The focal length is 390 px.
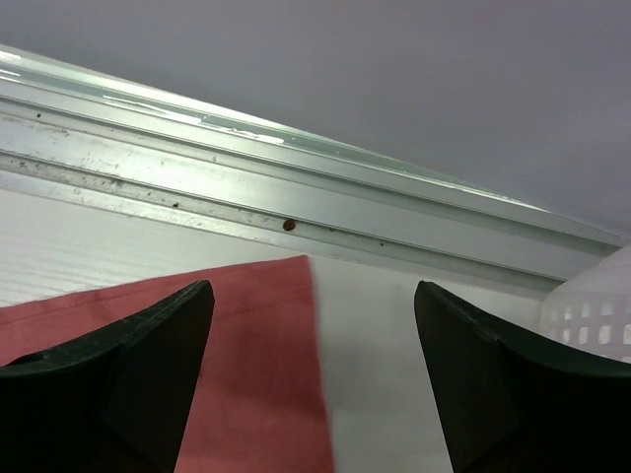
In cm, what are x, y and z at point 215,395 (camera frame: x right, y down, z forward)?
(-4.3, 7.1, 17.1)

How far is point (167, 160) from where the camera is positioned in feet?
0.69

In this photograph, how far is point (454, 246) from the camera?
0.23m

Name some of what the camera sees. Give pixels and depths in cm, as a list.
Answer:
- aluminium rail [297, 187]: 22.0 cm

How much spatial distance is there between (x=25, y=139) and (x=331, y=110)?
0.16m

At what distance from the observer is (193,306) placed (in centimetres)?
12.7

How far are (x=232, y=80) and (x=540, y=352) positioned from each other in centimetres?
17.7

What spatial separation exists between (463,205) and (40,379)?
222mm

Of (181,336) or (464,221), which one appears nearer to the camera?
(181,336)

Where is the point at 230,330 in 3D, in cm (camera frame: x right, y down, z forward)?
(-3.8, 4.4, 17.9)

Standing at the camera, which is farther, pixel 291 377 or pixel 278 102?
pixel 278 102

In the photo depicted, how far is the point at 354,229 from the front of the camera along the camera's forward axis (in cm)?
21.9

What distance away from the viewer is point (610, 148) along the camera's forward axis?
0.17m

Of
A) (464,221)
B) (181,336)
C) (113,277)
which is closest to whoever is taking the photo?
(181,336)

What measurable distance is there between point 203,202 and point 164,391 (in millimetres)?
125

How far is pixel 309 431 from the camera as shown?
17.4cm

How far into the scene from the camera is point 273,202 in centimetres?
21.6

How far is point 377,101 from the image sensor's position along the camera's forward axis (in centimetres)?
17.9
